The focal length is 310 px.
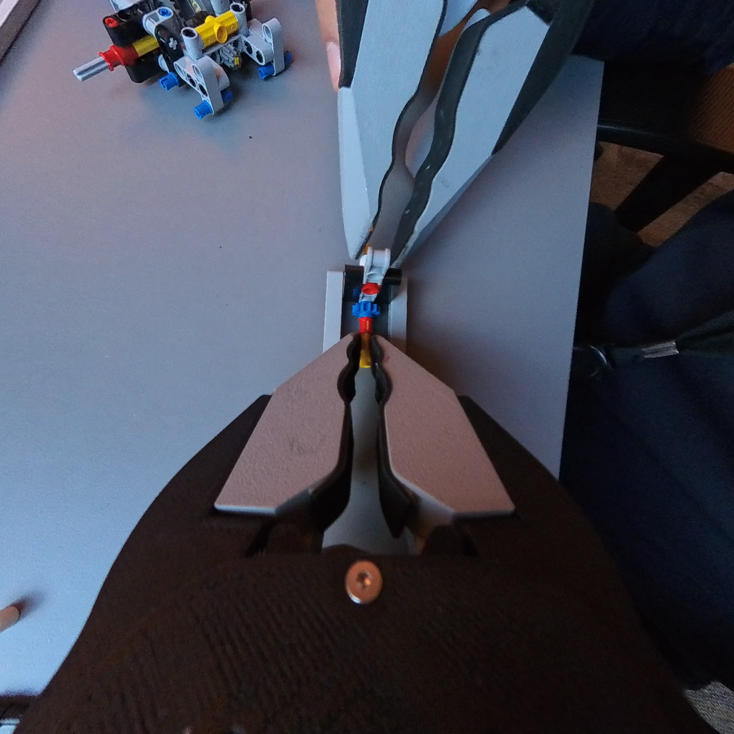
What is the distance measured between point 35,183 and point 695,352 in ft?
1.149

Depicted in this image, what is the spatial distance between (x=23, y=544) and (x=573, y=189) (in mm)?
333

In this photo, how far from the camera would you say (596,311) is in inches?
9.28

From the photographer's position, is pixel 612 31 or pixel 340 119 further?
pixel 612 31

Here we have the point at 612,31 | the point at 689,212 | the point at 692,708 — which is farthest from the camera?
the point at 689,212

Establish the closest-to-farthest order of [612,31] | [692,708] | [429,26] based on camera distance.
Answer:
[692,708]
[429,26]
[612,31]

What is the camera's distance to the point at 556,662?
0.042 meters

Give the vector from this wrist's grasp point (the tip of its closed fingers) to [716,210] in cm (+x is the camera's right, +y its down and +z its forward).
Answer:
(24.6, -9.5, 6.4)

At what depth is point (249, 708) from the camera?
0.126 ft

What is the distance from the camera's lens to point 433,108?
15.3 cm

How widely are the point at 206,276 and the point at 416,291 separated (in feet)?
0.357

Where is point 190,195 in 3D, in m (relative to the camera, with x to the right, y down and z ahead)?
(-0.093, -0.091, 0.163)

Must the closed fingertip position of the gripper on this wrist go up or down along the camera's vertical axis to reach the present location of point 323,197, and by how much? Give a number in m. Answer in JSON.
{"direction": "up", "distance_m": 0.081}

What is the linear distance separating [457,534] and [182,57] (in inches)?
9.79

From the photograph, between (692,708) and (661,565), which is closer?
(692,708)

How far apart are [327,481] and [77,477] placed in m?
0.128

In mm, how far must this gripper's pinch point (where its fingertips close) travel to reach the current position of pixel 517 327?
86

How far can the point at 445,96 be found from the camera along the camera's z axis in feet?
0.406

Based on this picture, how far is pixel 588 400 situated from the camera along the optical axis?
0.221 metres

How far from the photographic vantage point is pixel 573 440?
0.763ft

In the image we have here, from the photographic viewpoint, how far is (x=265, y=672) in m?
0.041

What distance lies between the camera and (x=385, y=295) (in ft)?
0.484

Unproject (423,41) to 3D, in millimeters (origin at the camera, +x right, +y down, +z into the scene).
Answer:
(19, -112, 106)

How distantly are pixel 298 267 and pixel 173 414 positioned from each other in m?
0.093

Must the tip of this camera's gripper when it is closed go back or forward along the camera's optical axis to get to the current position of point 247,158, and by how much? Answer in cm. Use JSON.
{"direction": "forward", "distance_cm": 2.0}

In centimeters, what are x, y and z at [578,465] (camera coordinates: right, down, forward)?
(15.8, 7.4, 23.1)

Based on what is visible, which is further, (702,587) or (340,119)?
(702,587)
